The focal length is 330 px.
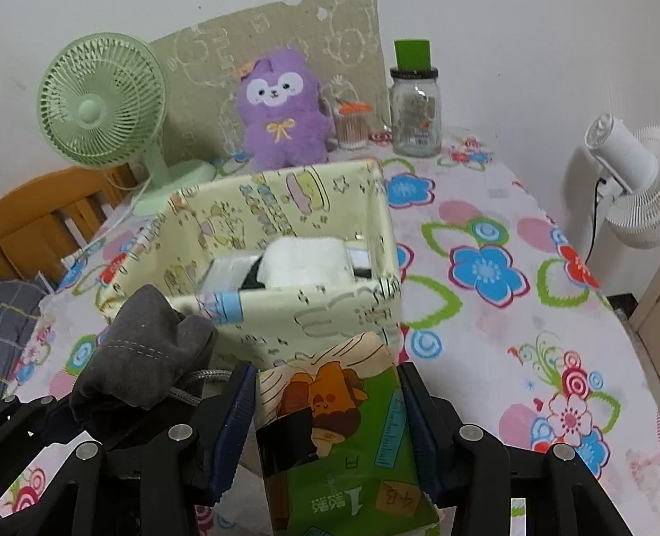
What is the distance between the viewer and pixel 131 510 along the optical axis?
0.059m

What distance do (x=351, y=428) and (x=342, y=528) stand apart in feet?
0.106

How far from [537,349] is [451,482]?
0.206 metres

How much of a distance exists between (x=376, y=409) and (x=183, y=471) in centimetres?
6.0

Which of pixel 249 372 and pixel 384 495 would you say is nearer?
pixel 384 495

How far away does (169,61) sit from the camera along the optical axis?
0.472 metres

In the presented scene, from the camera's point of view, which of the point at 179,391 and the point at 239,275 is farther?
the point at 239,275

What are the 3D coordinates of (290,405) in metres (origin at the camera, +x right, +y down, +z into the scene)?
(-0.013, 0.046, 0.102)

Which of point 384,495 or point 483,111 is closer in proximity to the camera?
point 384,495

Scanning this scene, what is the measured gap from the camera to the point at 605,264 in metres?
0.820

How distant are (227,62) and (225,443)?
0.612m

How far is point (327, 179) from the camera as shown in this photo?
0.277 metres

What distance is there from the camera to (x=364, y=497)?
76mm

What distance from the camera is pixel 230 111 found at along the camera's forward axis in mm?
555

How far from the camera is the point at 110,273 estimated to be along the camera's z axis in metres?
0.381

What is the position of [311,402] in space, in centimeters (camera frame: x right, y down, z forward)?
(-0.6, 4.4, 10.0)

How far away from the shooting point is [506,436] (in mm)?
174

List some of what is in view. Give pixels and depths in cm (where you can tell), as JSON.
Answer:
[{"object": "white fan", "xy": [646, 183]}, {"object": "green tissue pack", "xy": [344, 443], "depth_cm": 8.9}]
